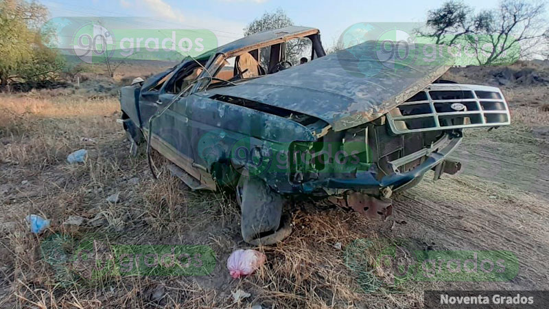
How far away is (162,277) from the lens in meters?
2.26

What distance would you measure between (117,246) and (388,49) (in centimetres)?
304

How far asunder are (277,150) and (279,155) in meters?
0.03

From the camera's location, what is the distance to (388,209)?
2.12 metres

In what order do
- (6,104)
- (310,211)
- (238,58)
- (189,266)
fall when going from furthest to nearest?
(6,104) > (238,58) > (310,211) > (189,266)

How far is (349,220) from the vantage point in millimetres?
2877

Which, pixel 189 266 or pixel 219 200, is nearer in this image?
pixel 189 266

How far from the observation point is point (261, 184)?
2381 mm

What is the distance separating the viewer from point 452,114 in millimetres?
2299

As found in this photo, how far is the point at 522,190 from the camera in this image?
3.75 meters

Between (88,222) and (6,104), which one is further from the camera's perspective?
(6,104)

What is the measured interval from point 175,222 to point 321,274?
1400mm

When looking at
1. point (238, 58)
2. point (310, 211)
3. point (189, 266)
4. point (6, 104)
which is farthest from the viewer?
point (6, 104)

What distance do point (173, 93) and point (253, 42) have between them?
105cm

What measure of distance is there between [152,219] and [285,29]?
9.15 ft

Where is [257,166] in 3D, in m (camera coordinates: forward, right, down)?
(2.20, -0.12, 0.08)

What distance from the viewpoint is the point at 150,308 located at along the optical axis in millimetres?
2020

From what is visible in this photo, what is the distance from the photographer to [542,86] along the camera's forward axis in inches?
653

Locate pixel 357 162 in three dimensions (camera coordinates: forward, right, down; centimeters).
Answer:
(209, 55, 5)

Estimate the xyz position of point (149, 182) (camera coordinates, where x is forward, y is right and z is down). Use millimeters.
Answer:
(3676, -1446, 331)

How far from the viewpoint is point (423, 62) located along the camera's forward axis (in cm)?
277

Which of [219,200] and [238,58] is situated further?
[238,58]

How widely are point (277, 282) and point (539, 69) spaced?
2438 cm
